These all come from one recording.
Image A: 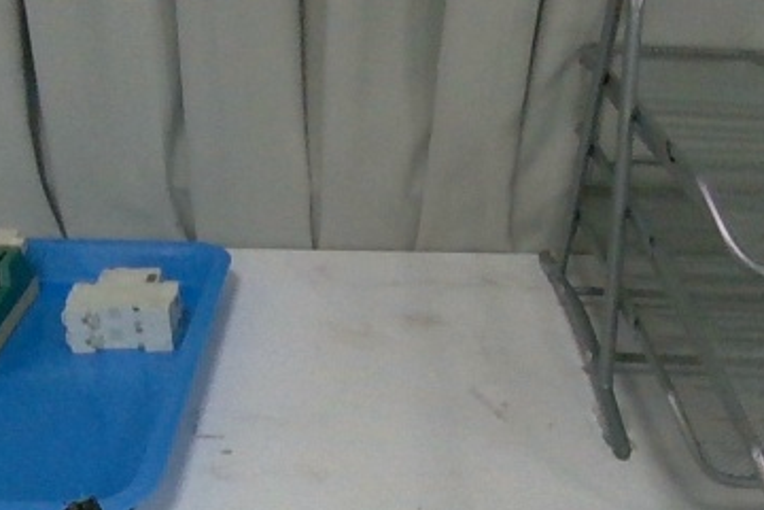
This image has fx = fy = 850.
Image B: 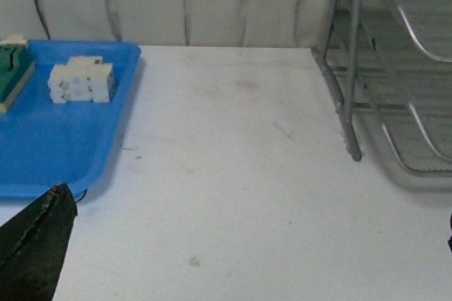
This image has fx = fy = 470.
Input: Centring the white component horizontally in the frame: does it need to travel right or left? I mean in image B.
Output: right
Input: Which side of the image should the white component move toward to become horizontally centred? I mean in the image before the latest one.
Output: right
